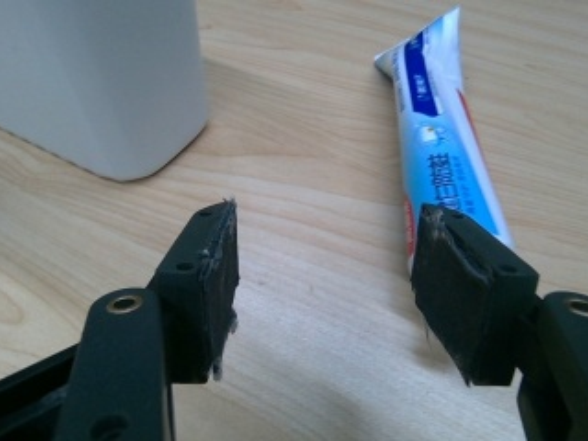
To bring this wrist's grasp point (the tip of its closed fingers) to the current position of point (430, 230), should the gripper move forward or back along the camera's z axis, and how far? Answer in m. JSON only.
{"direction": "back", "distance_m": 0.018}

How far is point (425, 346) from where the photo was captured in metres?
0.146

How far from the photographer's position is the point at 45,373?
6.4 centimetres

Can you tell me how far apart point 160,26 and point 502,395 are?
18.3 cm

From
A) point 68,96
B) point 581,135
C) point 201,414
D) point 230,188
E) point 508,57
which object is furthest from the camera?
point 508,57

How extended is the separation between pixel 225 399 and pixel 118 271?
6.8cm

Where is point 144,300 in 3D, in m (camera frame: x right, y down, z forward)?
(-0.026, 0.014, 0.070)

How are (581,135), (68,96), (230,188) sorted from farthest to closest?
(581,135) → (230,188) → (68,96)

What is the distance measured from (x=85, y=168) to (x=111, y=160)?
0.025m

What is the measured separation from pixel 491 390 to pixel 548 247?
0.251ft

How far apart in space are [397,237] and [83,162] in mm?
149

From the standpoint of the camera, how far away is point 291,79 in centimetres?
25.3

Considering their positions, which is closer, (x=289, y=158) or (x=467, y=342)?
(x=467, y=342)

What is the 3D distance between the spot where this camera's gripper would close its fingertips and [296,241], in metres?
0.061

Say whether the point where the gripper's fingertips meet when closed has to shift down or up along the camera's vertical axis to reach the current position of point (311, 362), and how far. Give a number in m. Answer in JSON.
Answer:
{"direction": "down", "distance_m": 0.042}

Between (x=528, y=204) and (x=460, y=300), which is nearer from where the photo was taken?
(x=460, y=300)

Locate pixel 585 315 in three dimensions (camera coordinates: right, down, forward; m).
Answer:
(0.048, 0.016, 0.066)

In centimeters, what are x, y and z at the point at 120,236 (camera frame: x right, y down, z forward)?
(-7.5, 0.7, 17.2)

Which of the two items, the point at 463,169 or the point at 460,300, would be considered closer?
the point at 460,300

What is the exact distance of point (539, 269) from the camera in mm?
170

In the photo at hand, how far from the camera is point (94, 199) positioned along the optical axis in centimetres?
18.4

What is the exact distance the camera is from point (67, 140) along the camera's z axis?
0.177 metres

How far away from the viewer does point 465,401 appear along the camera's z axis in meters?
0.135

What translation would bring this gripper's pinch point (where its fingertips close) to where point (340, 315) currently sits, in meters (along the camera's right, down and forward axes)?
(0.009, 0.028, 0.040)

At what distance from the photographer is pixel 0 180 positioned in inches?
7.45

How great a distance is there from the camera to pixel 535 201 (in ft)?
0.638

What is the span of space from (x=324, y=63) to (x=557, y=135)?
0.148 meters
